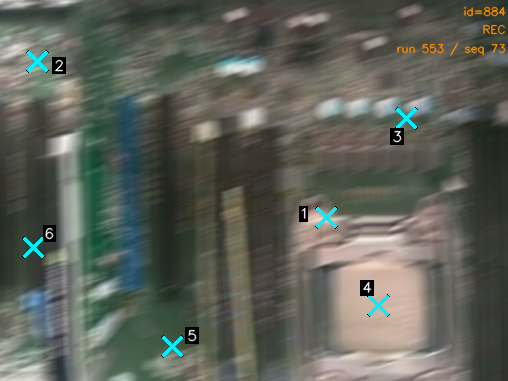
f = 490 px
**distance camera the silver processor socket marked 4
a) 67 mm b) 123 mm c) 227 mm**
c

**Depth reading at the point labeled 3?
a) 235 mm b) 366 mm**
a

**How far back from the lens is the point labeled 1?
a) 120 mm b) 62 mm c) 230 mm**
c

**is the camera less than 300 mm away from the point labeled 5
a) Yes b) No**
a

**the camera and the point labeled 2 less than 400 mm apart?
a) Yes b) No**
a

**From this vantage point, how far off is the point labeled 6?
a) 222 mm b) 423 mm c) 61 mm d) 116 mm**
a

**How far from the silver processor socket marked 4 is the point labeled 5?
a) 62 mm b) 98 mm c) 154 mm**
b

